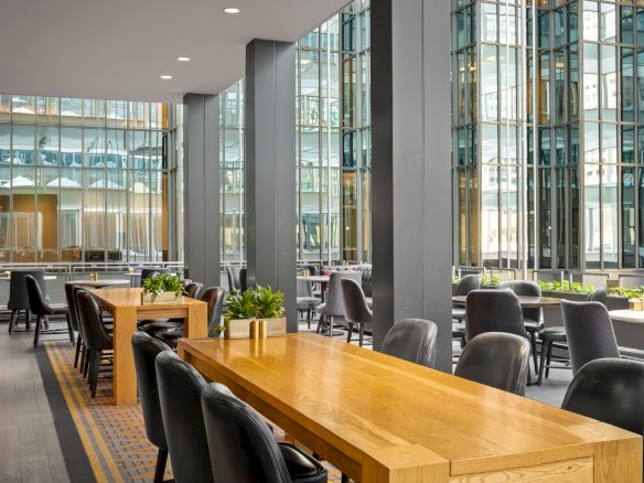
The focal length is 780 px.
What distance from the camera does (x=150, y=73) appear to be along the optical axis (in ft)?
31.8

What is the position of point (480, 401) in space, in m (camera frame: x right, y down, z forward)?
(0.52, 0.53, 2.56)

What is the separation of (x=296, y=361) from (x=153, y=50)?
232 inches

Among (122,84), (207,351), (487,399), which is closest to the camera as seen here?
(487,399)

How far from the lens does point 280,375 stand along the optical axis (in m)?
3.09

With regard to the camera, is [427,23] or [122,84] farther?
[122,84]

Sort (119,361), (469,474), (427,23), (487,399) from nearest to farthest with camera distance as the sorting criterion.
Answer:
(469,474) → (487,399) → (427,23) → (119,361)

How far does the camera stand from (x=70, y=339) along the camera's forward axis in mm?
11298

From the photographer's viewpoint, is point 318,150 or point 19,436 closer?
point 19,436

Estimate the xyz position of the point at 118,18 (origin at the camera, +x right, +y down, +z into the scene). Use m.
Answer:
(-1.86, -2.05, 7.27)

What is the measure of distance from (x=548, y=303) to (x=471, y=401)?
5242 millimetres

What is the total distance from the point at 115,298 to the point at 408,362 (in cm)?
486

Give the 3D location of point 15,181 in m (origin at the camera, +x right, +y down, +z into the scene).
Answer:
(-7.71, -1.52, 20.13)

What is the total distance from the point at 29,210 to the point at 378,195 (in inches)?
666

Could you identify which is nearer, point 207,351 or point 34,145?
point 207,351

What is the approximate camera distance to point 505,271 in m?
16.2

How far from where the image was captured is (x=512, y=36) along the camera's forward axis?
17976 mm

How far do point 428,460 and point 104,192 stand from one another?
20.6 meters

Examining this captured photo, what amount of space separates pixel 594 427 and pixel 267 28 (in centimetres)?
612

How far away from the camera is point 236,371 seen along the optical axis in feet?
10.5

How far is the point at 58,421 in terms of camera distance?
5942 millimetres

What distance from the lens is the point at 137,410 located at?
6.35m

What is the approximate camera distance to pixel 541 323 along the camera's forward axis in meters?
8.18
